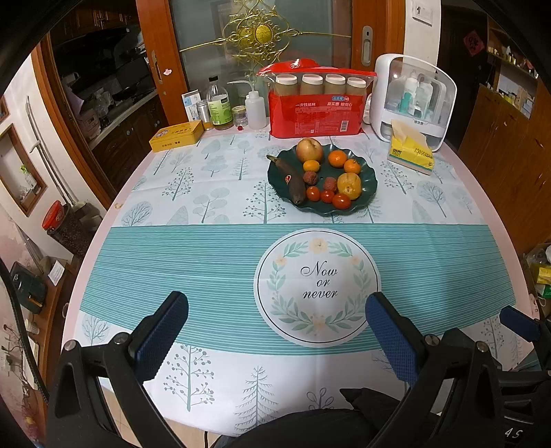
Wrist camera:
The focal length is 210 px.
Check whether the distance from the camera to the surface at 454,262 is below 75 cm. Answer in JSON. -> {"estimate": true}
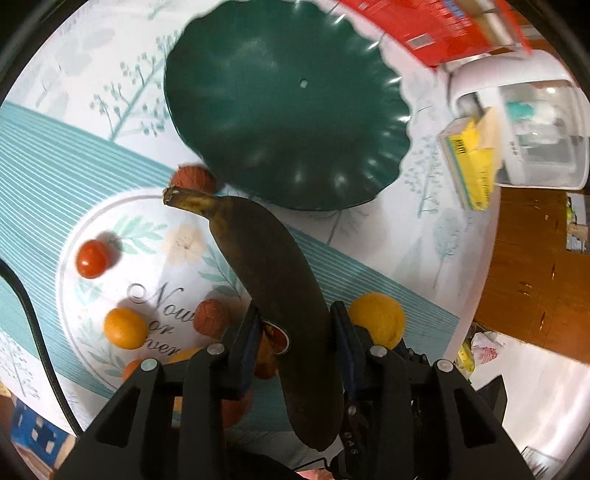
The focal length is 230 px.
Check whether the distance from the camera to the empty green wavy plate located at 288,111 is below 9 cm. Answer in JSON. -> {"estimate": false}
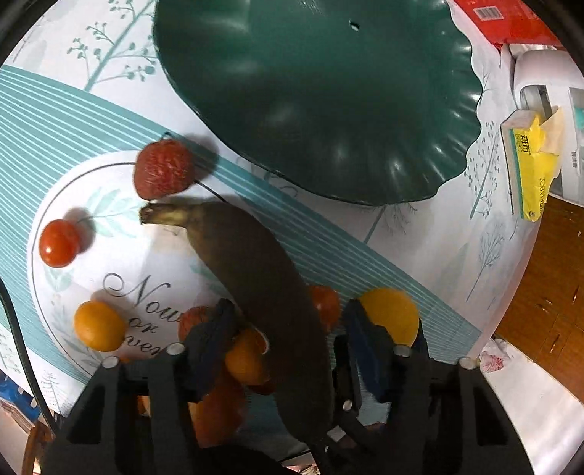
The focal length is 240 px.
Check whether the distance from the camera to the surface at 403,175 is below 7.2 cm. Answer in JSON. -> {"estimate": false}
